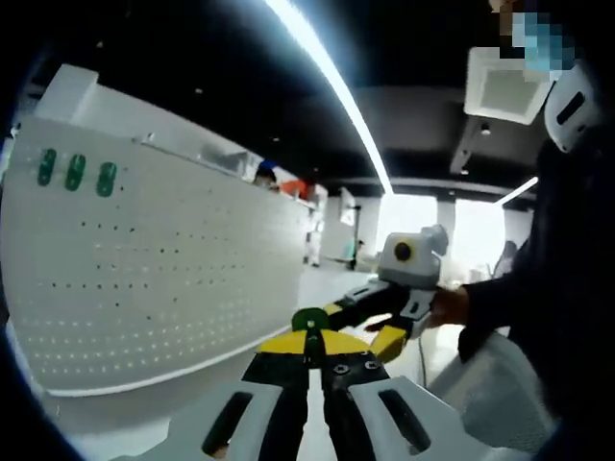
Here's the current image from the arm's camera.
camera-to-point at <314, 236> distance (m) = 4.9
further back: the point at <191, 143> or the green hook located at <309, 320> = point at <191, 143>
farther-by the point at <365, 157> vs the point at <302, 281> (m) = 2.6
